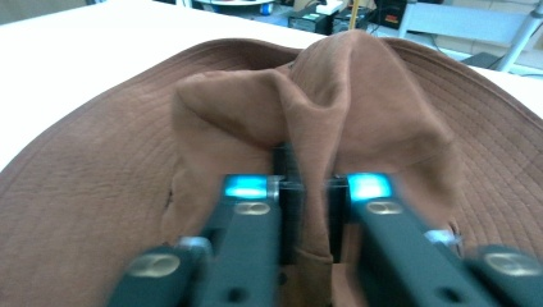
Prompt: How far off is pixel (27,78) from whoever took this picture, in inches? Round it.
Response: 12

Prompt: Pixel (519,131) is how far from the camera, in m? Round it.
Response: 0.20

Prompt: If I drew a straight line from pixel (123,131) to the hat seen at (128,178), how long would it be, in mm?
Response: 36

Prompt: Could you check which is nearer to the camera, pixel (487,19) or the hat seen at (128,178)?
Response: hat seen at (128,178)

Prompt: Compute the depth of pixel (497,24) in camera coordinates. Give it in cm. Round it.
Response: 152

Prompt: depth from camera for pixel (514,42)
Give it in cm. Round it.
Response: 149

